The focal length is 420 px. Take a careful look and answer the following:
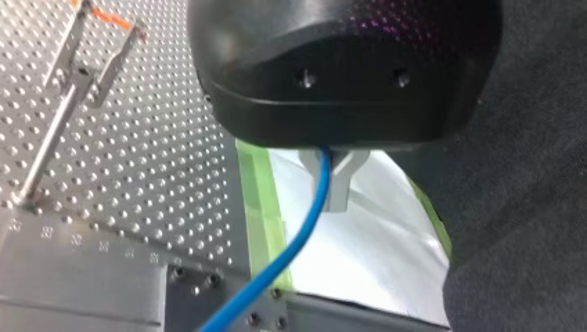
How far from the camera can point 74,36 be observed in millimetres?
225

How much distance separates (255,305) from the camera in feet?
1.242

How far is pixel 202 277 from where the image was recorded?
35.6 centimetres

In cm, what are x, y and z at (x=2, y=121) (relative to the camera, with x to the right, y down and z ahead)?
(-23.9, -4.7, 33.9)

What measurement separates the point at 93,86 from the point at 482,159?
0.686 m

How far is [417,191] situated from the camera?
83.8 centimetres

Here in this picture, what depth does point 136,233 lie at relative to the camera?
0.348 metres

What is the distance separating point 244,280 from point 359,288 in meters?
0.166

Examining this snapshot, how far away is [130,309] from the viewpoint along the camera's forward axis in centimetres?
30.4

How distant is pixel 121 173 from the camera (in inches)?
14.86

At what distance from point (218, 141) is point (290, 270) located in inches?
6.95

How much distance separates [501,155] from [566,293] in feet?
0.960

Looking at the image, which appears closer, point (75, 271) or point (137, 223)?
point (75, 271)

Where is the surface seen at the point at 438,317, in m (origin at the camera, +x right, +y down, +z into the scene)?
(0.192, 0.190, 0.579)

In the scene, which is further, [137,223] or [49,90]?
[49,90]

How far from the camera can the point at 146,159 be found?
407 mm

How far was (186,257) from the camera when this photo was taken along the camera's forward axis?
364 mm

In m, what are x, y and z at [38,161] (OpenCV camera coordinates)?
(-0.174, -0.012, 0.282)

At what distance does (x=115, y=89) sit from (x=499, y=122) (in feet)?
2.055

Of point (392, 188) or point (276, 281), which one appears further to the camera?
point (392, 188)

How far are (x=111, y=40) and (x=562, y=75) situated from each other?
2.187 ft

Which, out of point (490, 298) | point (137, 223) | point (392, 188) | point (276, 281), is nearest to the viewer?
point (137, 223)

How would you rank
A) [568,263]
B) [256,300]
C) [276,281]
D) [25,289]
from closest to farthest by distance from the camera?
[25,289] → [256,300] → [276,281] → [568,263]
